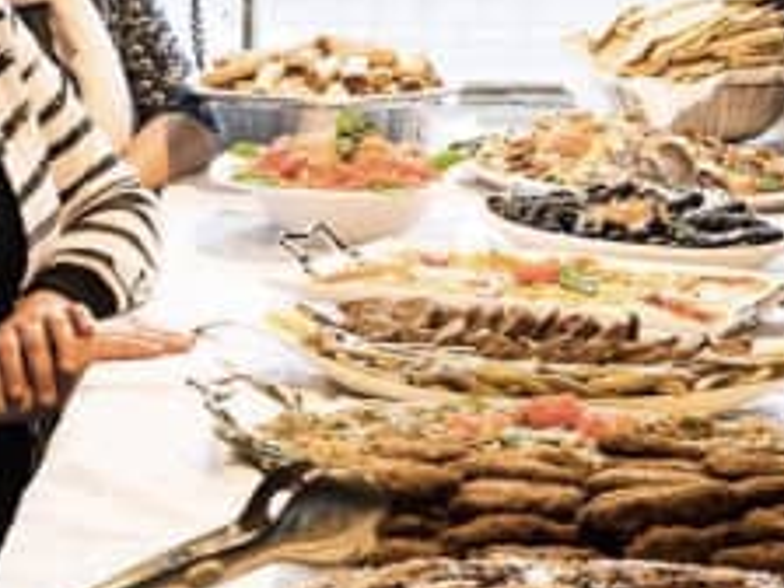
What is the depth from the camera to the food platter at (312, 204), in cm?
308.6
